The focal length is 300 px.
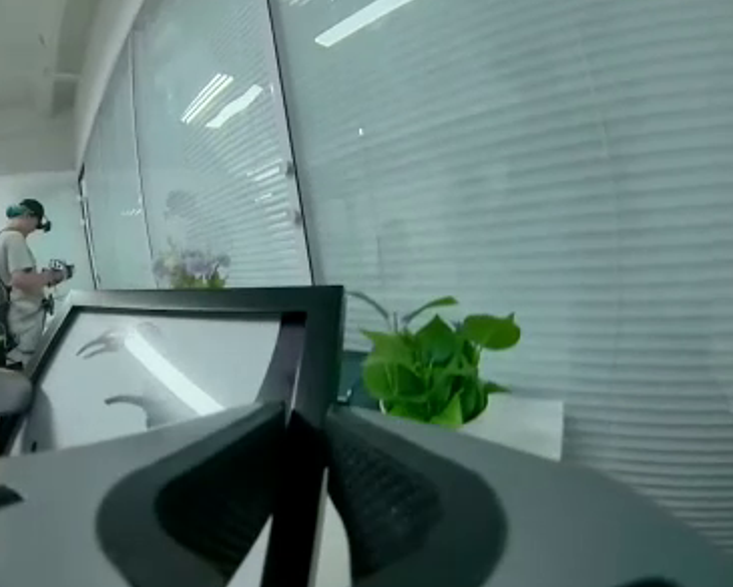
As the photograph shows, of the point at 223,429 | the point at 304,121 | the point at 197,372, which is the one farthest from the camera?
the point at 304,121

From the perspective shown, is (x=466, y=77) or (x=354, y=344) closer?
(x=466, y=77)

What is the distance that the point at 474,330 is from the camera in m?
0.274

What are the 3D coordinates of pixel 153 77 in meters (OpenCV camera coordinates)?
(-0.893, -0.928, 0.911)

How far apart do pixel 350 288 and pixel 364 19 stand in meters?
0.511

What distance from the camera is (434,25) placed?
371 millimetres

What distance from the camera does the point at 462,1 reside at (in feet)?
1.102

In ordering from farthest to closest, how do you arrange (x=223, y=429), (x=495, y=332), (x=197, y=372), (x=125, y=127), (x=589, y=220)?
(x=125, y=127)
(x=589, y=220)
(x=495, y=332)
(x=197, y=372)
(x=223, y=429)

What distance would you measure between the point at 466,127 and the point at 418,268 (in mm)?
232

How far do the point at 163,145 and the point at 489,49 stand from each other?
116.6 cm

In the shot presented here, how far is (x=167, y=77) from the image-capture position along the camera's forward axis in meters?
0.837

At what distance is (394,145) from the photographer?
469mm

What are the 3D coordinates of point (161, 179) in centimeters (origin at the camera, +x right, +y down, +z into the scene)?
(-83.0, -45.8, 100.9)

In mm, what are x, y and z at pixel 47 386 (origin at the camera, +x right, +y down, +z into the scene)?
(-186, 63, 119)

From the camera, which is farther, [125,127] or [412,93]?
[125,127]

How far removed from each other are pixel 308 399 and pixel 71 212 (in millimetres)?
4554

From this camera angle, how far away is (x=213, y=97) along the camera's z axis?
2.276 feet

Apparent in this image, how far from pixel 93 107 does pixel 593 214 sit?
313.0 cm

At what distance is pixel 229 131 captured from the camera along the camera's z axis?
686 mm

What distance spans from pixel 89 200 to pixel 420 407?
11.779ft

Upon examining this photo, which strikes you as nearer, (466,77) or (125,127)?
(466,77)

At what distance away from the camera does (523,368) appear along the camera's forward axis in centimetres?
44.5

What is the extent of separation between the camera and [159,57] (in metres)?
0.851
